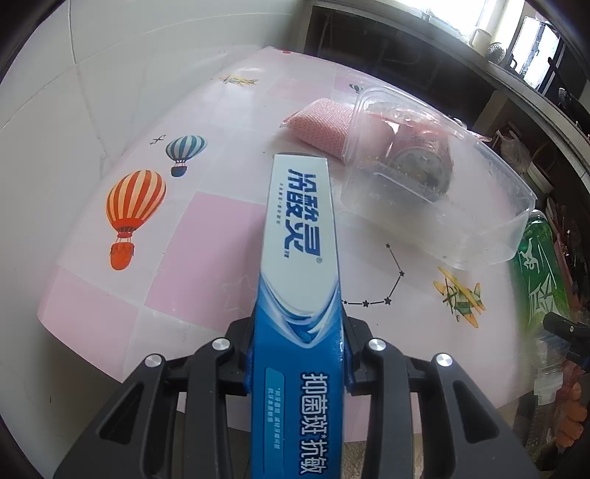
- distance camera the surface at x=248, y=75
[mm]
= 306
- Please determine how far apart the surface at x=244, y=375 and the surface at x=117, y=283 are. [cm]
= 11.7
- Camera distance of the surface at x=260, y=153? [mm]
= 198
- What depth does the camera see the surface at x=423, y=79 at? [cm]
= 92.8
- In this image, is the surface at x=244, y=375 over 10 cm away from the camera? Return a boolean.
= false
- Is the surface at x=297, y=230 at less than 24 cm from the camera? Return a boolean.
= true
